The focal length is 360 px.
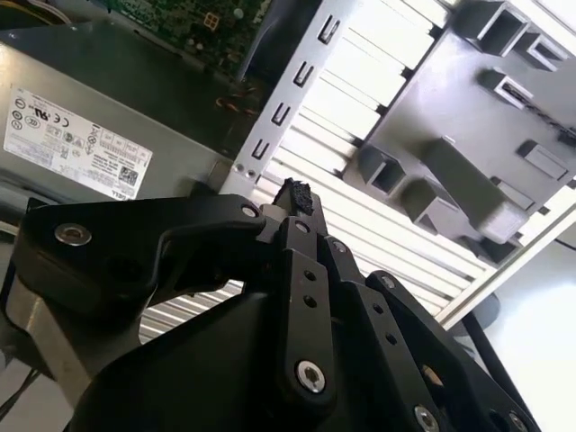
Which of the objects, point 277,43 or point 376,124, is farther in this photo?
point 376,124

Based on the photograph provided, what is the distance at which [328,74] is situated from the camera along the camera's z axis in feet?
1.087

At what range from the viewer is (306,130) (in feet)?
1.178

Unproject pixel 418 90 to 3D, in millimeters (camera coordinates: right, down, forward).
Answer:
(124, -118, 334)

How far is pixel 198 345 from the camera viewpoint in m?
0.066

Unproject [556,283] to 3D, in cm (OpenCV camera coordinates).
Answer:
(116.2, 29.2, 151.8)

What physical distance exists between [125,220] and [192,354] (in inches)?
1.39

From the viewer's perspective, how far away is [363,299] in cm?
9.2

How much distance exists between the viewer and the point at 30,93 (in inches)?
7.51

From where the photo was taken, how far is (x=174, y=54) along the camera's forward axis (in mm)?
319

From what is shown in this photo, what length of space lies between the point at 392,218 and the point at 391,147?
9.0 centimetres

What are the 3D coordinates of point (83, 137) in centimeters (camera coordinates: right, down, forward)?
(-11.7, -4.5, 20.4)

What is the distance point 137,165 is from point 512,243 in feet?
1.236

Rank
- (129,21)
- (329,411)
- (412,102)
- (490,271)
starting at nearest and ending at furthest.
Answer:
(329,411) < (129,21) < (412,102) < (490,271)

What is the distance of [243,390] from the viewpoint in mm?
62

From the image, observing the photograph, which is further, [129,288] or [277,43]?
[277,43]

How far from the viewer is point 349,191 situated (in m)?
0.394

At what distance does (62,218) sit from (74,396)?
1.35 inches

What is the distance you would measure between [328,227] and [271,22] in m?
0.276

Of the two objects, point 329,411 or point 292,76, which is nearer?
point 329,411

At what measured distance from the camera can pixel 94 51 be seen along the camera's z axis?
0.229m

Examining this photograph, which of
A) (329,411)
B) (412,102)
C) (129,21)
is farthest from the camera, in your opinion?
(412,102)

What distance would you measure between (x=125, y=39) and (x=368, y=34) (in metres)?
0.204
